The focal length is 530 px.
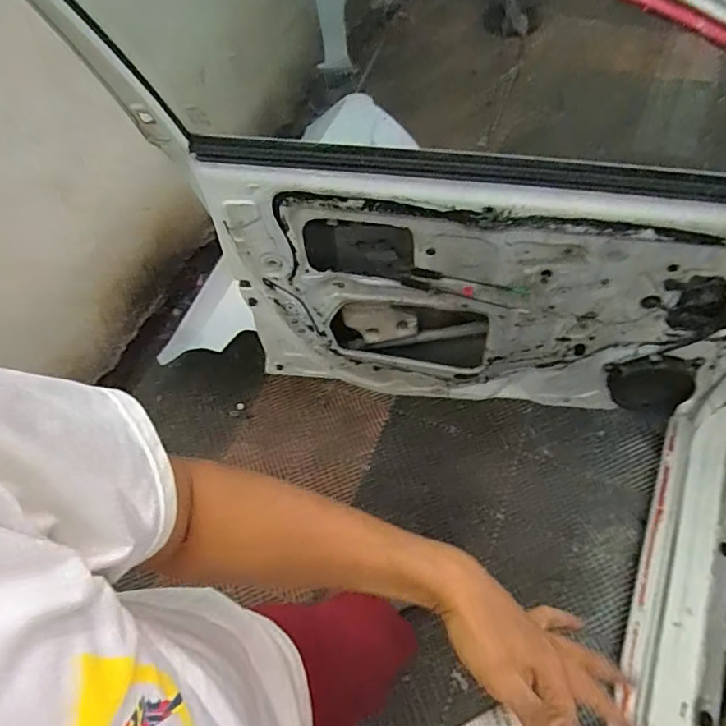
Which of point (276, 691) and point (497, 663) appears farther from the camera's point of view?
point (276, 691)

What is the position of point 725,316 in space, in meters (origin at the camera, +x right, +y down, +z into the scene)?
(0.645, -0.083, 0.911)

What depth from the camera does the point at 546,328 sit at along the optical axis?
1039 millimetres

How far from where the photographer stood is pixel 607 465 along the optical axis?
150.9 centimetres

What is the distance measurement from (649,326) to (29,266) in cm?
144.3

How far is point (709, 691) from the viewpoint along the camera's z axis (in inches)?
37.20

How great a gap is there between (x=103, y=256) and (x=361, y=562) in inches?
59.76

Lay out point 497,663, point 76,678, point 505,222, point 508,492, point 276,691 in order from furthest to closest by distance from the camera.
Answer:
point 508,492
point 505,222
point 276,691
point 497,663
point 76,678

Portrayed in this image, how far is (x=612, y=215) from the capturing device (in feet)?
2.594

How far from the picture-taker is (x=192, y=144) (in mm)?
805

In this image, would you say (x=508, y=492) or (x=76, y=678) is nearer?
(x=76, y=678)

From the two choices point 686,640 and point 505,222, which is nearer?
point 505,222

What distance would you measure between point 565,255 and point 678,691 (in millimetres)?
824

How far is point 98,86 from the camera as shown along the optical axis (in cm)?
127.5

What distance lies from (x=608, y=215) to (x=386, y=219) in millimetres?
345

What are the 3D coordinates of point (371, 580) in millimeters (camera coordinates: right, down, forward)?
(8, 165, 409)

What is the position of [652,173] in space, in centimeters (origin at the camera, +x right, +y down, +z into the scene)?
(42.2, -27.5, 74.8)

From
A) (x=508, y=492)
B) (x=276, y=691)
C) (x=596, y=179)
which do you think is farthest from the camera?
(x=508, y=492)

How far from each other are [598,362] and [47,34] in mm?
1309

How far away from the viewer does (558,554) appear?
140.6 cm

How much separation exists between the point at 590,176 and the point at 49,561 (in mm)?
789

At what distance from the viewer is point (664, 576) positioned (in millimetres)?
1081

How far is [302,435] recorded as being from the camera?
166.6 centimetres
